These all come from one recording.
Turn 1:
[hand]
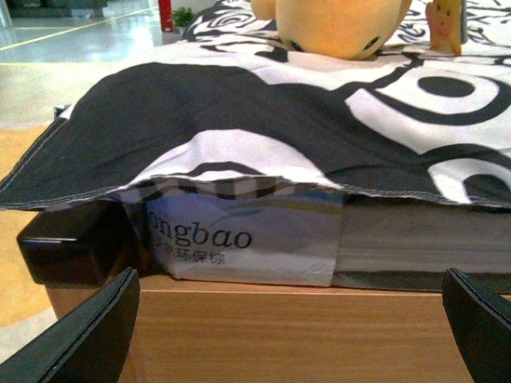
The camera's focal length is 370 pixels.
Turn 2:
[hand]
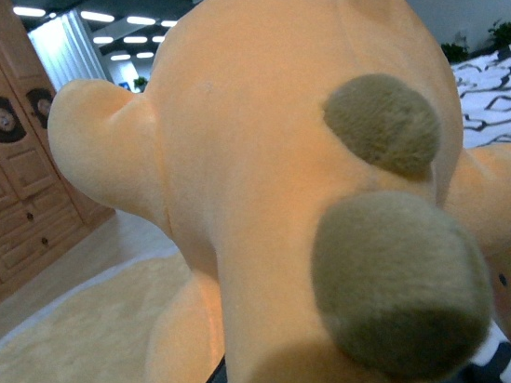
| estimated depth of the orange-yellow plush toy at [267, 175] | 2.6 inches |
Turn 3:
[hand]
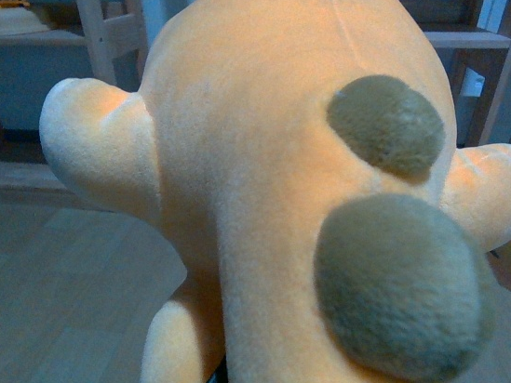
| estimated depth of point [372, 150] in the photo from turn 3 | 2.2 inches |
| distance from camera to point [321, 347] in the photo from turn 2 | 2.0 inches |
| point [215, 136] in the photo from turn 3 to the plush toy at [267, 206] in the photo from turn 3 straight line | 1.1 inches |
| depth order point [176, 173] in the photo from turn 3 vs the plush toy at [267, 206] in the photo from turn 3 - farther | point [176, 173] in the photo from turn 3 |
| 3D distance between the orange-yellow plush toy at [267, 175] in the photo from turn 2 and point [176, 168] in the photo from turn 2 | 1.6 inches |
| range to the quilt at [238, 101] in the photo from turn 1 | 8.3 inches |
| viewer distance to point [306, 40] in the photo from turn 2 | 3.4 inches |
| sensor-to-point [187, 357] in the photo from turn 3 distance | 4.1 inches |
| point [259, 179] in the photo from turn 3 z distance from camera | 2.5 inches |
